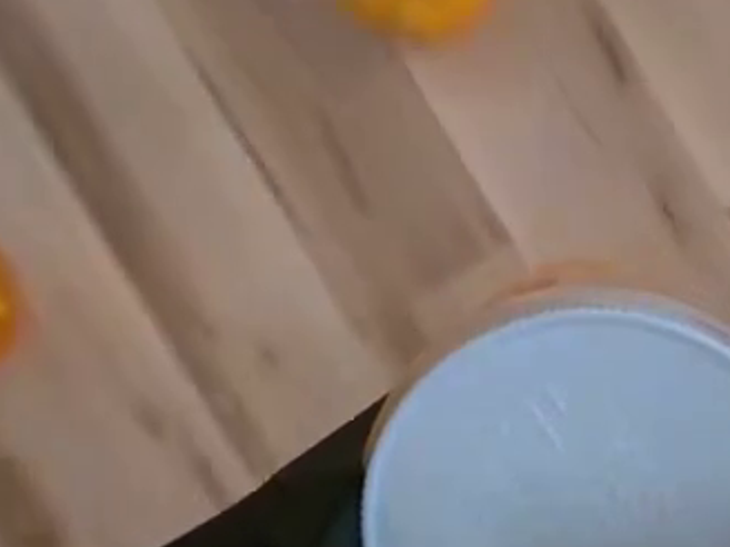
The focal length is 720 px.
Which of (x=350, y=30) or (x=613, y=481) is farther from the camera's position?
(x=350, y=30)

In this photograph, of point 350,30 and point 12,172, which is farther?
point 12,172

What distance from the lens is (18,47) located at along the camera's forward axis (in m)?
0.199

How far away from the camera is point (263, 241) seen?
183 mm

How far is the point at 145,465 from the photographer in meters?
0.199

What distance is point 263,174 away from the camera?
181mm

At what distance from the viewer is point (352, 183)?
0.174m

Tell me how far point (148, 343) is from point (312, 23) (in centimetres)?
8.9

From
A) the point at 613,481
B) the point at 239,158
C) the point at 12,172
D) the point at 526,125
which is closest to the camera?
the point at 613,481

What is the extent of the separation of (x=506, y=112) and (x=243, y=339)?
0.084 meters

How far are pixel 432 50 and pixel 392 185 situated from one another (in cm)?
3.2

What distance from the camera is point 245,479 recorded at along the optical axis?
0.625 feet

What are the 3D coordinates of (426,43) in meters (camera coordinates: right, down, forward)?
(0.014, -0.052, 0.165)

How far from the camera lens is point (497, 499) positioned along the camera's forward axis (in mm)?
69

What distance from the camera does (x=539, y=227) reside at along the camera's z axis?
16.0 cm

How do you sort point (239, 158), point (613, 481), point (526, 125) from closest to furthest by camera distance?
point (613, 481)
point (526, 125)
point (239, 158)

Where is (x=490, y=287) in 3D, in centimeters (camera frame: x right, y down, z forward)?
(2.9, 0.3, 16.5)

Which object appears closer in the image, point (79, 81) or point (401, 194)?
point (401, 194)

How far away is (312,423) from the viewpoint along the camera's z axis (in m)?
0.183

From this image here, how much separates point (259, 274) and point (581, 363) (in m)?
0.127

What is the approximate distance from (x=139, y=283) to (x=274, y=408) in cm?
4.6

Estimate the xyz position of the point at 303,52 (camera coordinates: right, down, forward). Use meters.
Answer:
(-0.013, -0.051, 0.175)

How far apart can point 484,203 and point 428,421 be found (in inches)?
3.97
